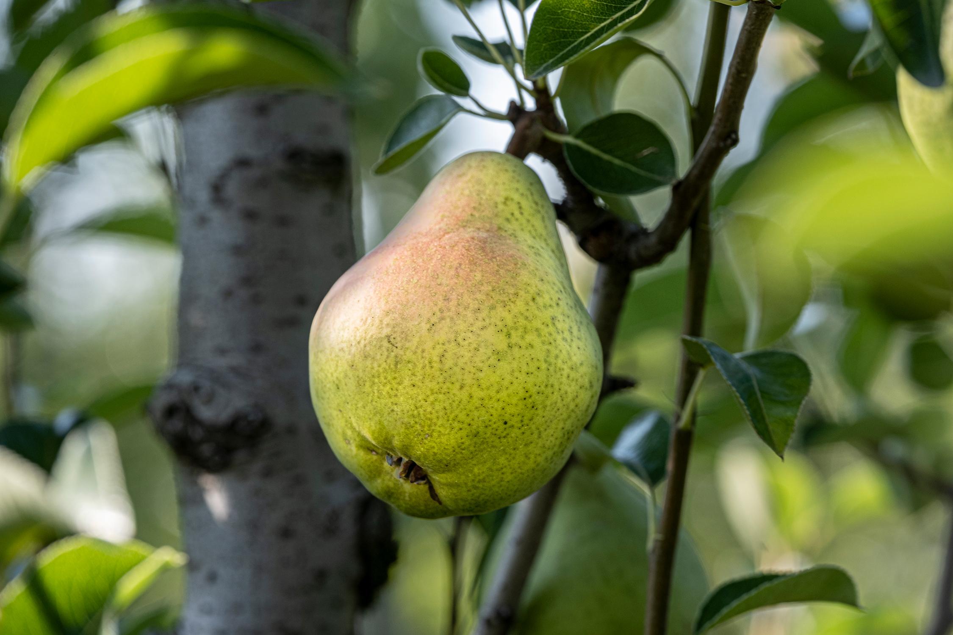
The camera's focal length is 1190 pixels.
### Find the distance between the green pear @ (458,349) and the camera.
a: 833 millimeters
b: 474 millimeters
c: 270 millimeters
c

### Give me the range from the camera to the small round leaf @ (621,155).
a: 321 millimeters
b: 198 millimeters
c: 520 millimeters
a

### How far does the camera sit from the sunlit leaf @ (599,79)?
a: 529 millimeters
b: 243 millimeters
c: 358 millimeters
c

### How far does the knot on trunk @ (207,416) lie from the point of view of this shot?
a: 813 millimeters
b: 398 millimeters
c: 195 millimeters
b

